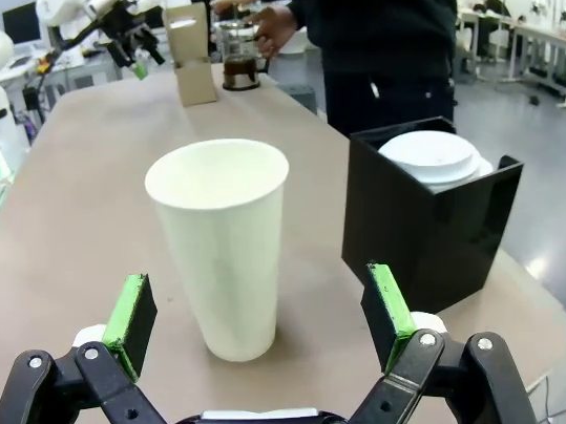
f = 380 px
Query: A caption banner slides in from one edge of the photo. From which edge, bottom or top, must it come to cover the cup before the dark brown drink?
Result: bottom
Query: If the camera fired its flash, would the white lid catch less of that light than the dark brown drink?
Result: no
Query: To get the white lid out of the picture by the longest sideways route, do I slide it left or right?
Result: left
Query: Suppose we store range-from-camera for the cup and the dark brown drink. Which gets the maximum of the two ranges, the cup or the dark brown drink?
Result: the dark brown drink
Query: If a vertical line swept across the image from left to right, which would it hit last: the white lid or the dark brown drink?
Result: the white lid
